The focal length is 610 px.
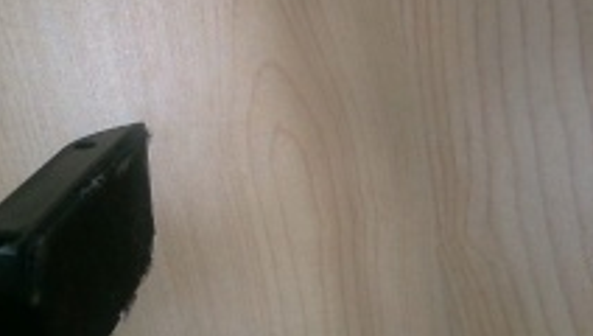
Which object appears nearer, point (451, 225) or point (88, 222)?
point (88, 222)

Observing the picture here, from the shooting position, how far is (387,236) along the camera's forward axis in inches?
8.12

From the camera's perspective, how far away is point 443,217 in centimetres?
20.5

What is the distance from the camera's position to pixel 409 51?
0.625 ft

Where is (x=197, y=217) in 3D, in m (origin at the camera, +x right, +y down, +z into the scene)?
(-0.033, 0.016, 0.205)

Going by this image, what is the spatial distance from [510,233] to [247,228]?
8.9 centimetres

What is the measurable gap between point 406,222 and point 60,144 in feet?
0.382

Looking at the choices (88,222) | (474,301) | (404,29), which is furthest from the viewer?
(474,301)

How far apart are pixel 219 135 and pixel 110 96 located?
0.037m

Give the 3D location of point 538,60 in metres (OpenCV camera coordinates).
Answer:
(0.078, -0.035, 0.191)

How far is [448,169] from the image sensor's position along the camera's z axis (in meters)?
0.200

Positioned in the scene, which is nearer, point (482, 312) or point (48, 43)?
point (48, 43)

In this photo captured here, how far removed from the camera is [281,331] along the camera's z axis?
0.215m

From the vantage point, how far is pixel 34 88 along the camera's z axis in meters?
0.194

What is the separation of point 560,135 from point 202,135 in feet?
0.386

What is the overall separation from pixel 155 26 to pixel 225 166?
0.162 ft

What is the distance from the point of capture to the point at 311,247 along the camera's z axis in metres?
0.207

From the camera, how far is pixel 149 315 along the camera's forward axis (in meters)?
0.213

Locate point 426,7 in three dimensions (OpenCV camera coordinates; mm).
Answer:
(41, -51, 187)

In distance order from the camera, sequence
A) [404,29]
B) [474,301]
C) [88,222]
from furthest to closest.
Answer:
[474,301], [404,29], [88,222]

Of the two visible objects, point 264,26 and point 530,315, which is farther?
point 530,315

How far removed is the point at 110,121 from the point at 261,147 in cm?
4.9

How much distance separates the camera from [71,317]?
0.075 metres
